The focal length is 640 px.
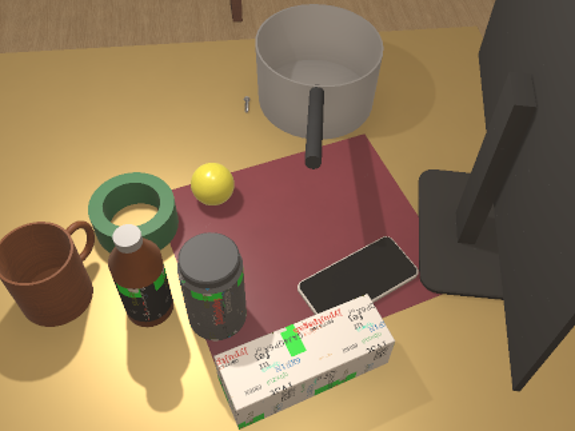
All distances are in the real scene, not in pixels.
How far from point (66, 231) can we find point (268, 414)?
32.6 cm

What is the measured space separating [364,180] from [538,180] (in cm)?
35.3

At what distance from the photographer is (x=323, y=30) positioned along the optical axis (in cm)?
108.3

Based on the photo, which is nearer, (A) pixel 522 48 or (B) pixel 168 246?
(A) pixel 522 48

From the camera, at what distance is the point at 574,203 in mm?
551

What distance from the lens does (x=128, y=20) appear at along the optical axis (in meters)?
2.354

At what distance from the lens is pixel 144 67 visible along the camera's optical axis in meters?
1.117

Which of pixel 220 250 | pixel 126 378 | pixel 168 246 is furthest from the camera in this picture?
pixel 168 246

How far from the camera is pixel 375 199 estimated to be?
0.953 meters

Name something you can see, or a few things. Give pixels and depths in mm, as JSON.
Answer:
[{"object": "jar", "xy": [212, 286], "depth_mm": 706}, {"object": "box", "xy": [303, 359], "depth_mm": 731}, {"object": "phone", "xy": [359, 276], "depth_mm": 863}]

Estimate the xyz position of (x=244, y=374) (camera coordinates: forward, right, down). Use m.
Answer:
(0.720, -0.047, 0.178)

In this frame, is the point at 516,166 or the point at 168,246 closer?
the point at 516,166

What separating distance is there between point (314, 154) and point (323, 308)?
0.203 m

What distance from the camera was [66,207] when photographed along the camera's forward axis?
3.070ft

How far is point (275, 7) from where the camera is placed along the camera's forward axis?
2.427m

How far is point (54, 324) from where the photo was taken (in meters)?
0.821

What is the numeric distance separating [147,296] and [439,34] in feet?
2.511

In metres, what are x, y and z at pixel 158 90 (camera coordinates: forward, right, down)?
(1.084, -0.216, -0.210)
